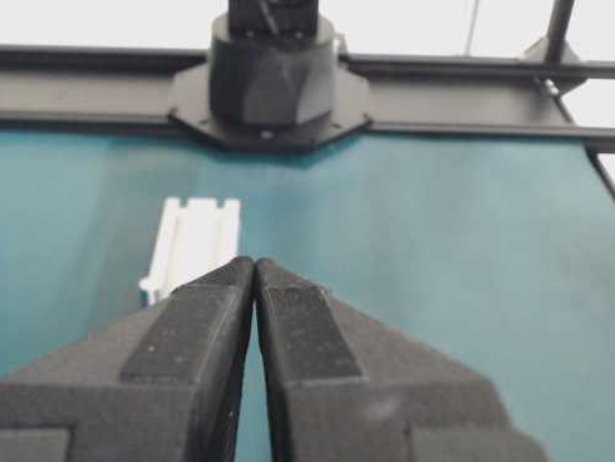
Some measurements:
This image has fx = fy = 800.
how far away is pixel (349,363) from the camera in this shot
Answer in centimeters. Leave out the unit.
10.2
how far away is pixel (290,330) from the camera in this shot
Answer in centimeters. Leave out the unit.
11.4
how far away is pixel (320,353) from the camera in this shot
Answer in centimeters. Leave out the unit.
10.6
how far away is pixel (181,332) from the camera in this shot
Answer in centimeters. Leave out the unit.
11.5
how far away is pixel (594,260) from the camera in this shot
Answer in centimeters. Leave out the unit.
64.3
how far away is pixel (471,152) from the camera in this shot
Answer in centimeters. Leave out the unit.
80.8
